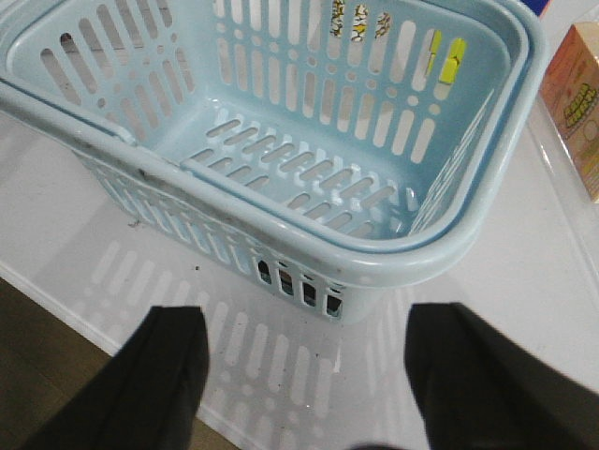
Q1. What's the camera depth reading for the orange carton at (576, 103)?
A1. Estimated at 44.7 cm.

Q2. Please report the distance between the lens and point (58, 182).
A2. 44.8 cm or so.

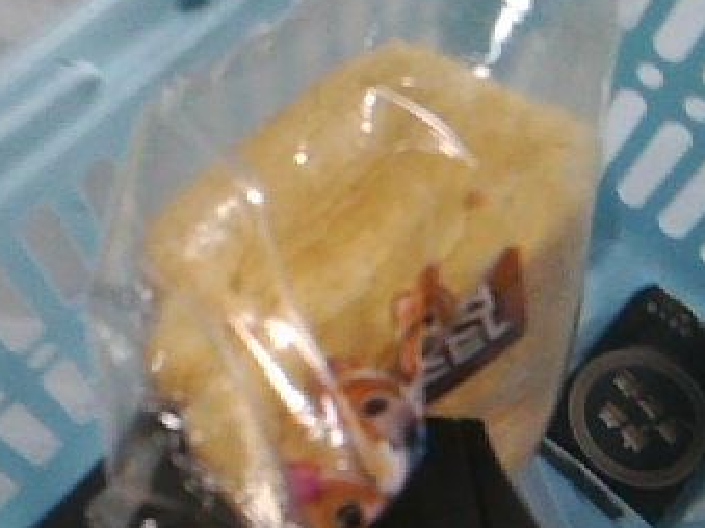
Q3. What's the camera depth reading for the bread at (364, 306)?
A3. Estimated at 10.9 cm.

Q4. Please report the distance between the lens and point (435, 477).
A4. 10.5 cm or so.

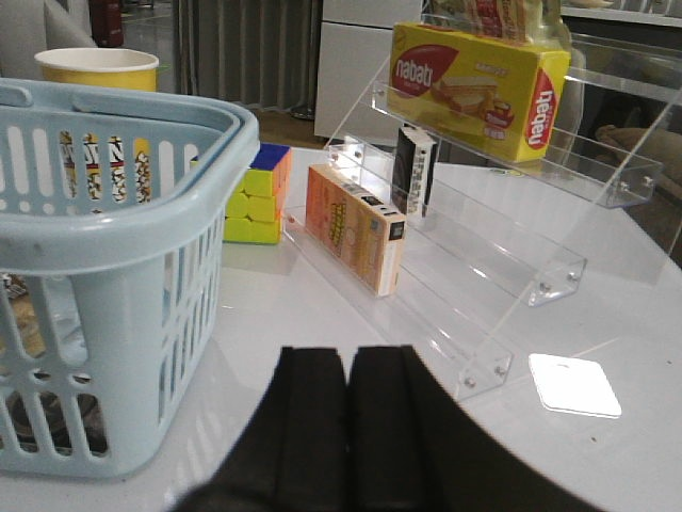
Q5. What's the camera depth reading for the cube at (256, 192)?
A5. Estimated at 55.5 cm.

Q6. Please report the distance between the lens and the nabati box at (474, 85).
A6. 46.9 cm or so.

